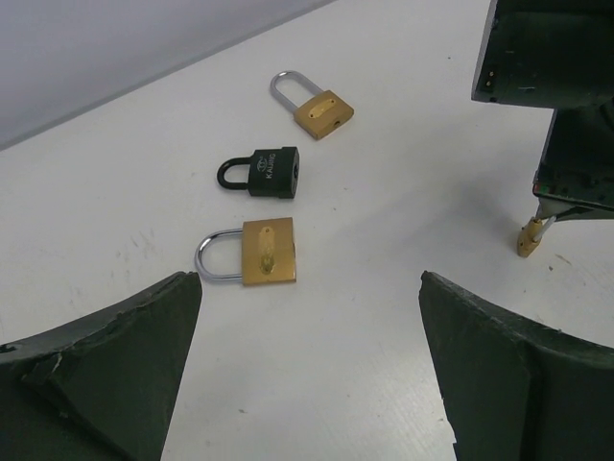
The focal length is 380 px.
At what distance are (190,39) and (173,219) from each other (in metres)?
0.280

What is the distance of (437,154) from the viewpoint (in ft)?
1.358

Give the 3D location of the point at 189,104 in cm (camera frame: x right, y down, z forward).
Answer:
(-15.2, -16.7, 48.1)

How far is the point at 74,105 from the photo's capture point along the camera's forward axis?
504 mm

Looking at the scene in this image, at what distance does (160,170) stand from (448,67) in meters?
0.377

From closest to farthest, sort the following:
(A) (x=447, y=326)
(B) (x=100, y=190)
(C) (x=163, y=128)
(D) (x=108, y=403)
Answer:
1. (D) (x=108, y=403)
2. (A) (x=447, y=326)
3. (B) (x=100, y=190)
4. (C) (x=163, y=128)

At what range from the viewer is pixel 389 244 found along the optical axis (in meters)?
0.370

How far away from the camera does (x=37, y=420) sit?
6.3 centimetres

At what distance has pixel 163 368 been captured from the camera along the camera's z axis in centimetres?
11.4

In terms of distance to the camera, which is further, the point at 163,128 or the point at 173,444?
the point at 163,128

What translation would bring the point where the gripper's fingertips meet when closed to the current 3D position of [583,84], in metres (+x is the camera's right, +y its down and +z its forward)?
(0.111, -0.078, 0.000)

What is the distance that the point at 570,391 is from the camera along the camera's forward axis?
0.199 ft

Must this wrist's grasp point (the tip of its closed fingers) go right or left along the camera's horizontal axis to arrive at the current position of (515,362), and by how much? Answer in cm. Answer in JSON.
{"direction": "right", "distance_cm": 4.3}

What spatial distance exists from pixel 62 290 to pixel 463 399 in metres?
0.400

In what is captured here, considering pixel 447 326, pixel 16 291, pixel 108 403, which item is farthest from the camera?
pixel 16 291

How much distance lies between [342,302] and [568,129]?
0.216 meters

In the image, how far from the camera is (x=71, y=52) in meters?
0.456

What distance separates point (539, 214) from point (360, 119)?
228mm

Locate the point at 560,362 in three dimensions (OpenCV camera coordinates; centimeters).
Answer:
(4.3, 2.2, 6.3)

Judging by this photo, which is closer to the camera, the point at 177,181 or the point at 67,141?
the point at 177,181

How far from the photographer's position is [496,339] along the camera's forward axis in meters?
0.085

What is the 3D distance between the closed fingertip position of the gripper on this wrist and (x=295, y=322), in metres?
0.203

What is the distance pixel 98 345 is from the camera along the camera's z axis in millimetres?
79

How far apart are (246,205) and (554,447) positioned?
1.187 ft

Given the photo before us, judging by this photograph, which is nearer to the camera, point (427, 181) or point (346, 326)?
point (346, 326)

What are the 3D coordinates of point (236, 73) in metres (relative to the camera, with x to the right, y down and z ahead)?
(-0.095, -0.215, 0.501)

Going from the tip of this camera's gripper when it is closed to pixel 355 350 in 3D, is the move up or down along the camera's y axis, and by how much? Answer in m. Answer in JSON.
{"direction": "down", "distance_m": 0.083}
